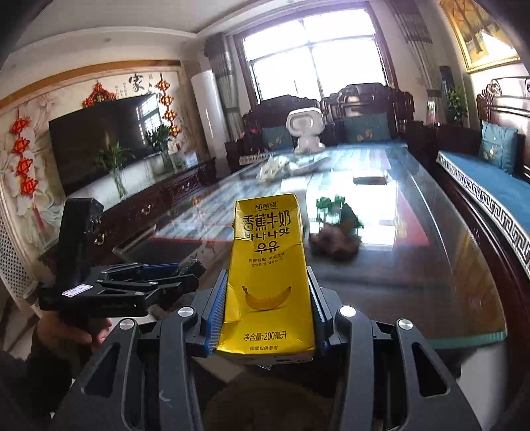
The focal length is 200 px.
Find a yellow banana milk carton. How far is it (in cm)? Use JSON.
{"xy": [267, 325], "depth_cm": 8.6}
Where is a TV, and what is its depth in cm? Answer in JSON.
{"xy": [129, 115], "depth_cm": 172.9}
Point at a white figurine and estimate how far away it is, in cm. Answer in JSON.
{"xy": [304, 123], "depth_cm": 117.0}
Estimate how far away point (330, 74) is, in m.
1.918
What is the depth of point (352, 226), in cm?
35.3
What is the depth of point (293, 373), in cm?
18.4
